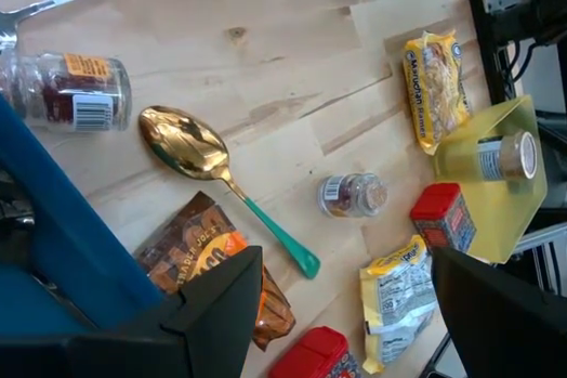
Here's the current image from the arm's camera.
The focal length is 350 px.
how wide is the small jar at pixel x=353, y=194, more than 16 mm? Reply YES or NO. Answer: YES
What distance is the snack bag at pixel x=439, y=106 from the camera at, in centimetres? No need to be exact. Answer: Close to 43 cm.
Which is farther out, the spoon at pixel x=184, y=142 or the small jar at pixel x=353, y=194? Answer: That's the small jar.
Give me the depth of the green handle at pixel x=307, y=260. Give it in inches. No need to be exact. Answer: 13 in.
